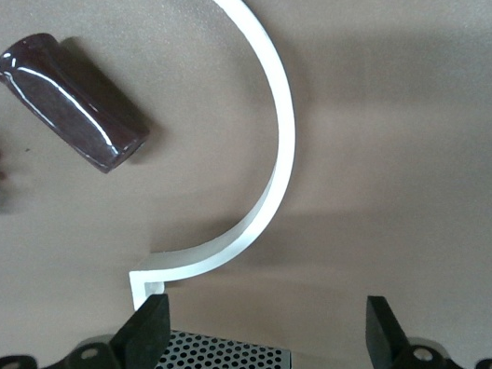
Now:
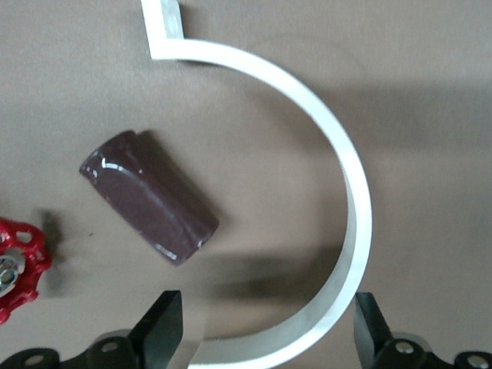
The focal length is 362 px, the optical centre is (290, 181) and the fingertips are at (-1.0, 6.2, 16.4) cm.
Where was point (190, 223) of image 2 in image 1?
[113, 128]
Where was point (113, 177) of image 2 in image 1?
[28, 80]
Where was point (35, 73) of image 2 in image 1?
out of view
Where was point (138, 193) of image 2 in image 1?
[56, 97]
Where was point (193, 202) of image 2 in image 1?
[119, 110]
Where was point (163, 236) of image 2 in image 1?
[87, 142]
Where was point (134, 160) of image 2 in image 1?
[49, 63]
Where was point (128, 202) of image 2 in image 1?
[47, 107]
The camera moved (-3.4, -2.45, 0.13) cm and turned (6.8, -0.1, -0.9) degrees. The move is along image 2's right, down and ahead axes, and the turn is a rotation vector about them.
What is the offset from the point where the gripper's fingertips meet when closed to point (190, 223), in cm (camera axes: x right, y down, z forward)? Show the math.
Match in image 1: (113, 128)
Lens distortion: small
With the camera's turn undone = (113, 128) rotated by (-6.8, 0.1, 0.9) degrees = (116, 169)
Shift in x = 116 − 190 = -74 px
Pixels from centre = 116 − 290 = -174 px
Depth = (focal length × move right − pixels from centre × move ahead) ÷ shift = (362 × (-3.4) − (-174) × 0.13) ÷ (-74) = (-1230.8 − (-22.62)) ÷ (-74) = -1208.18 ÷ (-74) = 16.3 cm
Right of the camera = (x − centre x) × depth ÷ focal length = (190 − 290) × 16.3 ÷ 362 = -4.5 cm
Down from the camera = (y − centre y) × depth ÷ focal length = (223 − 181) × 16.3 ÷ 362 = 1.9 cm
Offset = (right, down, depth) − fingertips = (-4.5, 1.9, 16.3) − (-1.0, 6.2, 16.4) = (-3.5, -4.3, -0.1) cm
Between the fingers? no
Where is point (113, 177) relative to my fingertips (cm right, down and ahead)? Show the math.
Match in image 1: (28, 80)
Lens distortion: small
With the camera's turn undone = (28, 80) rotated by (-6.8, 0.1, 0.9) degrees = (37, 121)
Shift in x = 37 − 113 = -76 px
Pixels from centre = 37 − 290 = -253 px
Depth = (focal length × move right − pixels from centre × move ahead) ÷ shift = (362 × (-3.4) − (-253) × 0.13) ÷ (-76) = (-1230.8 − (-32.89)) ÷ (-76) = -1197.91 ÷ (-76) = 15.8 cm
Right of the camera = (x − centre x) × depth ÷ focal length = (113 − 290) × 15.8 ÷ 362 = -7.7 cm
Down from the camera = (y − centre y) × depth ÷ focal length = (177 − 181) × 15.8 ÷ 362 = -0.2 cm
Offset = (right, down, depth) − fingertips = (-7.7, -0.2, 15.8) − (-1.0, 6.2, 16.4) = (-6.7, -6.4, -0.6) cm
Between the fingers? no
